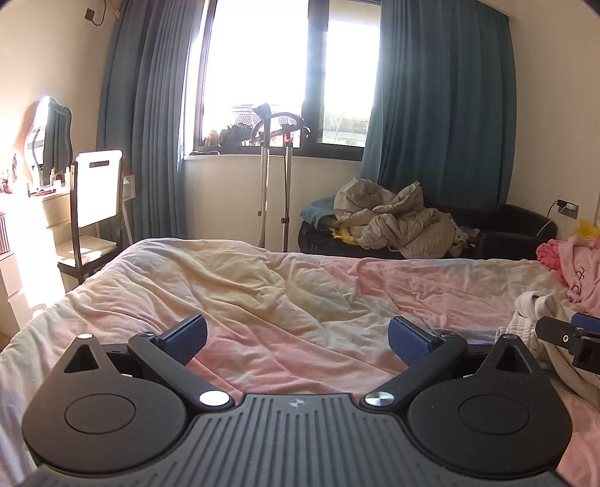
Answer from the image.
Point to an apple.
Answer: no apple in view
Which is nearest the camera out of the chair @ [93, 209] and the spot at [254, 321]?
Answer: the spot at [254, 321]
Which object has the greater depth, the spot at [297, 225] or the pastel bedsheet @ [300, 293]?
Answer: the spot at [297, 225]
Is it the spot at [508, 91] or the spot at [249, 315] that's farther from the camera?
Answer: the spot at [508, 91]
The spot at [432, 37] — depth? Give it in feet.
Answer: approximately 4.4 ft
